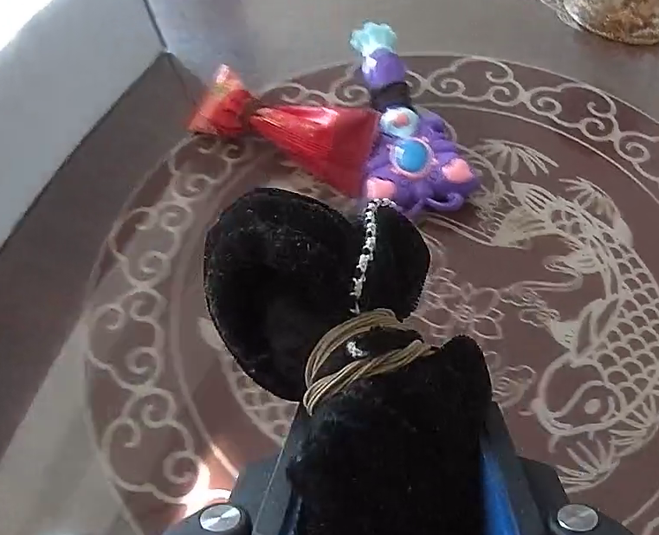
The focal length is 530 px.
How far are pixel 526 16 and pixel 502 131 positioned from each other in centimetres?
12.4

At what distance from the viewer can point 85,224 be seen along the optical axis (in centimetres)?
28.9

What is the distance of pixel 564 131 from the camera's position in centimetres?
26.3

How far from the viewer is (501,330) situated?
0.699 ft

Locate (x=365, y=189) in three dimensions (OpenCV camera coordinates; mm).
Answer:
(17, -38, 255)

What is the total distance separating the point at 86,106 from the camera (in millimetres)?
323

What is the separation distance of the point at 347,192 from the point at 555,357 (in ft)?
0.41

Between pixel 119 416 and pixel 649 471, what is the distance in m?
0.23

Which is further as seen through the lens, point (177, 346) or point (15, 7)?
point (15, 7)

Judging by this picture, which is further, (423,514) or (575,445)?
(575,445)

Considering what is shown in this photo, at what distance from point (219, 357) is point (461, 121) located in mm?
176

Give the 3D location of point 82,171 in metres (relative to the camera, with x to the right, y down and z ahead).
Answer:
(-0.160, -0.061, 0.315)

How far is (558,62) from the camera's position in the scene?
0.29m

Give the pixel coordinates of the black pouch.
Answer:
[368,379]

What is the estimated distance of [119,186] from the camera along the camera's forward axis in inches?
11.77

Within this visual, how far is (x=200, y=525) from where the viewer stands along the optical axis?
3.04 inches

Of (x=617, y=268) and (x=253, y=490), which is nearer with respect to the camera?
(x=253, y=490)

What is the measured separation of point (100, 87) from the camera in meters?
0.33
